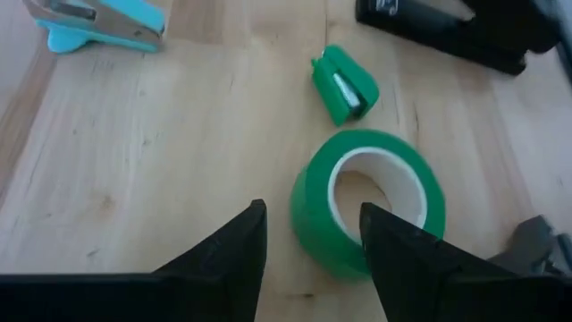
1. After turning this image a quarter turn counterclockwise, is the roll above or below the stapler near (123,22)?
above
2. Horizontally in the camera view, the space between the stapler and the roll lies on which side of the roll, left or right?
left
